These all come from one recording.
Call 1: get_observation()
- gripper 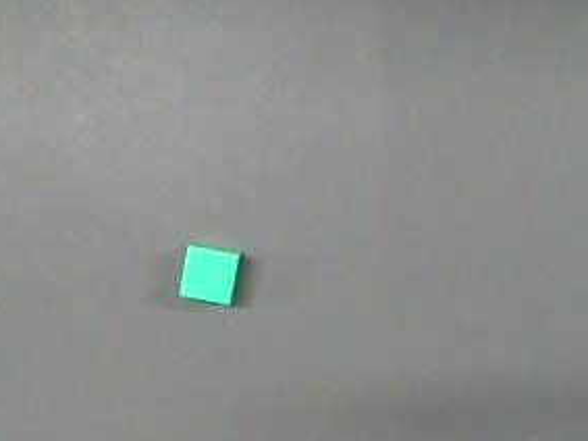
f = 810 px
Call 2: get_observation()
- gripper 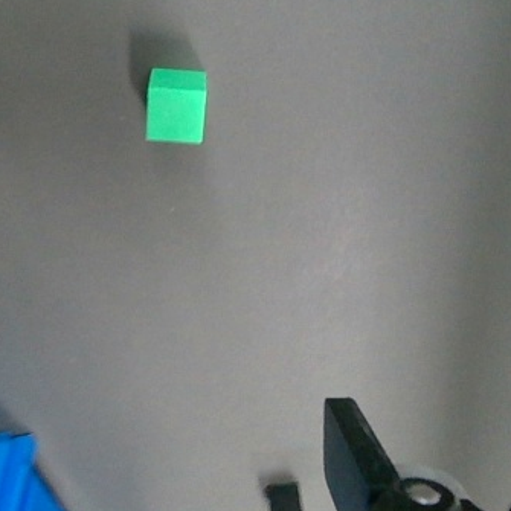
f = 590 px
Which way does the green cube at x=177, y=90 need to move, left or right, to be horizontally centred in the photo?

right

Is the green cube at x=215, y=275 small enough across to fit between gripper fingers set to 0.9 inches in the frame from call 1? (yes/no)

no

